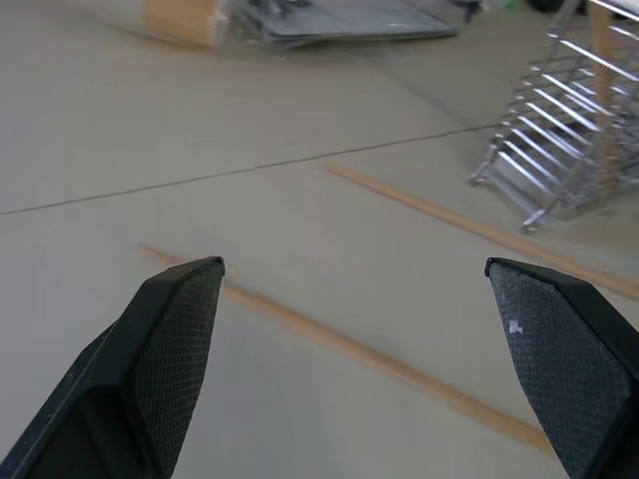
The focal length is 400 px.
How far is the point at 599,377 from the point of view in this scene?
62 mm

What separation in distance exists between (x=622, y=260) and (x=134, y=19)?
1.512 feet

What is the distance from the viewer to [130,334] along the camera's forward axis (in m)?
0.063

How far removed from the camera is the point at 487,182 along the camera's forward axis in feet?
0.992

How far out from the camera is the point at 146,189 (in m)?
0.248

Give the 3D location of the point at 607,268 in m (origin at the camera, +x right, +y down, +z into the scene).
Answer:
(0.185, 0.018, 0.252)

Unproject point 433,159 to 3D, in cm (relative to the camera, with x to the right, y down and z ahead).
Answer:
(9.0, -6.5, 31.3)

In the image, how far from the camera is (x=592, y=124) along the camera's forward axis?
241mm

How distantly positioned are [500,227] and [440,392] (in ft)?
0.447

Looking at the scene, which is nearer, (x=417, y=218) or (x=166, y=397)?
(x=166, y=397)

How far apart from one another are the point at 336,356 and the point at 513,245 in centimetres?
14.7

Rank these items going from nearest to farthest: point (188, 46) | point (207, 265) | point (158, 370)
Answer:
1. point (158, 370)
2. point (207, 265)
3. point (188, 46)

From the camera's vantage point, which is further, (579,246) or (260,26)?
(260,26)

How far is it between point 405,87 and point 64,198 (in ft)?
1.035

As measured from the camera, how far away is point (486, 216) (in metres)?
0.273

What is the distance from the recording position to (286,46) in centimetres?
40.4

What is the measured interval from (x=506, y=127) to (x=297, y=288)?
0.197 m

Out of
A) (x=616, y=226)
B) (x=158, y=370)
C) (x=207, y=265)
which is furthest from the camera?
(x=616, y=226)

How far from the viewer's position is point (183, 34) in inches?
15.21

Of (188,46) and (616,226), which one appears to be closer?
(616,226)

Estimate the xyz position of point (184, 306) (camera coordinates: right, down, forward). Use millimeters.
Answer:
(-26, 13, 76)

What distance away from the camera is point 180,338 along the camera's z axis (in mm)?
73

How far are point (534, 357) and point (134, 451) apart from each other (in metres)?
0.077
